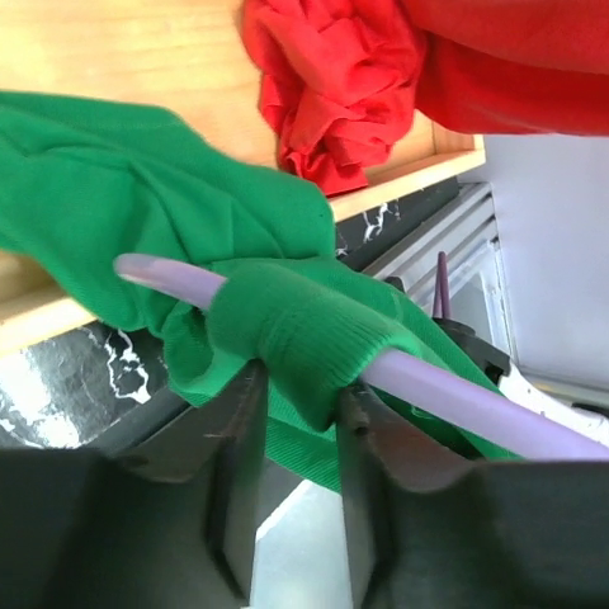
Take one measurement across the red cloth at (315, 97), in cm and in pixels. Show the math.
Real size ≈ 11.5 cm
Edges: (260, 97), (414, 97)
Size in pixels = 414 − 260 = 154 px
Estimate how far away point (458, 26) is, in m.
0.305
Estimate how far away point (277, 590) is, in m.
0.435
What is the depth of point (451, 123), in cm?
38.2
